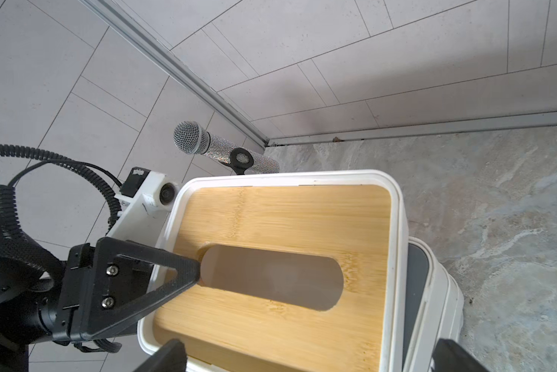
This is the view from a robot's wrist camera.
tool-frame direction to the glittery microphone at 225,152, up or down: down
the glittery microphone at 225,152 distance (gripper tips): 42.3 centimetres
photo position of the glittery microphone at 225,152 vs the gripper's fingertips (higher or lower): higher
